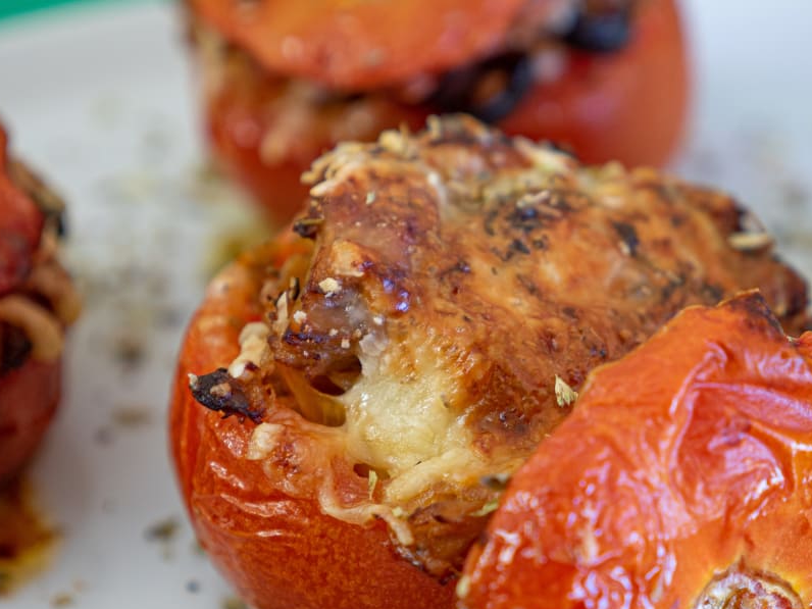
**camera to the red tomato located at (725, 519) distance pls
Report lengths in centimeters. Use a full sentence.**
The depth of the red tomato located at (725, 519) is 20.3 cm.

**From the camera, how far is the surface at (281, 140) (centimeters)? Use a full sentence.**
The estimated depth of the surface at (281, 140) from the camera is 31.7 cm.

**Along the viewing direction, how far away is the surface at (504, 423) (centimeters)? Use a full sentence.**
Looking through the camera, the surface at (504, 423) is about 22.1 cm away.

